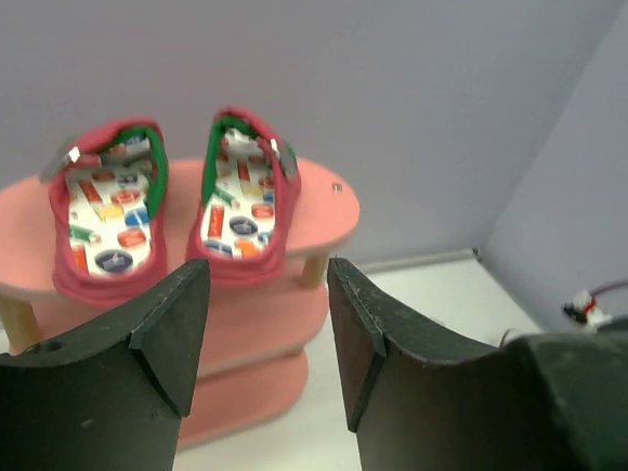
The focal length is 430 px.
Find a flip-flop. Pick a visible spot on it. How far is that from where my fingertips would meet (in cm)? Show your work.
Where the fingertips would meet: at (268, 263), depth ~ 14.9 cm
Flip-flop: at (251, 178), depth ~ 42.5 cm
Forward = object depth - fingertip depth = 42.5 - 14.9 = 27.6 cm
Right of the fingertips ~ -2.7 cm
Down from the fingertips ~ -5.5 cm
Distance = sqrt(forward**2 + right**2 + down**2) = sqrt(27.6**2 + (-2.7)**2 + (-5.5)**2) = 28.3 cm
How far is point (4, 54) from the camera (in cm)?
46.7
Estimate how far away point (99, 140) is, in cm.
35.9
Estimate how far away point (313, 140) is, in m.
0.69
